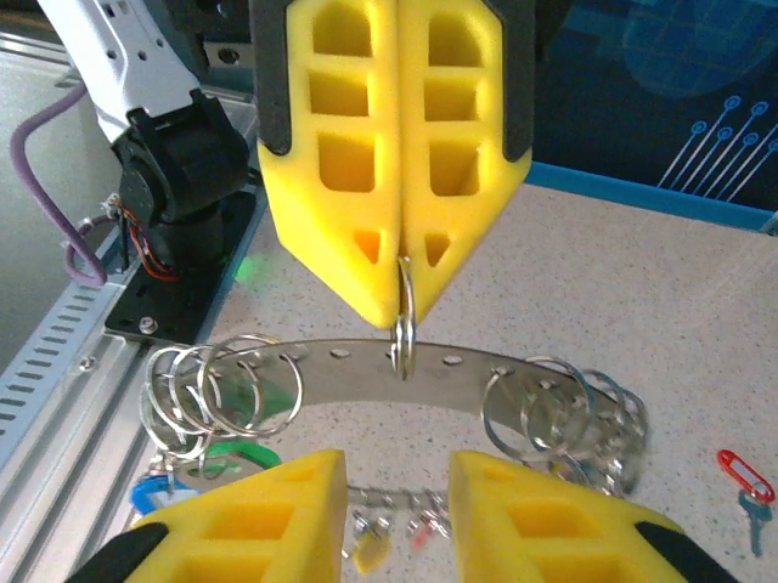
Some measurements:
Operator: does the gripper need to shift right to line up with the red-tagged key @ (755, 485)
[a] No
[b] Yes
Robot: [b] Yes
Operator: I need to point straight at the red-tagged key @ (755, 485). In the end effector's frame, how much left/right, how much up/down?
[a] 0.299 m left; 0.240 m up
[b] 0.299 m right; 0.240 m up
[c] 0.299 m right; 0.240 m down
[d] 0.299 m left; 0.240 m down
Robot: [c] 0.299 m right; 0.240 m down
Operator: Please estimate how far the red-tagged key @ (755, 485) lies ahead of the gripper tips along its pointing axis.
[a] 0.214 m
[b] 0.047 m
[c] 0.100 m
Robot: [a] 0.214 m
